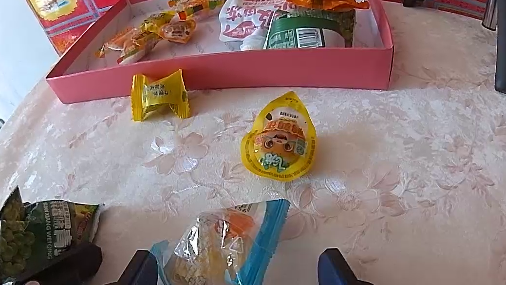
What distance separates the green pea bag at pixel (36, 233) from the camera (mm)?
122 mm.
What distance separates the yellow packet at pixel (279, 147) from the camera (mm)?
139 mm.
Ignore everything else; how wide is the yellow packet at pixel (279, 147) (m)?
0.04 m.
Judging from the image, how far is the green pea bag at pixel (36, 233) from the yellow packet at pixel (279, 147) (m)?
0.13 m.
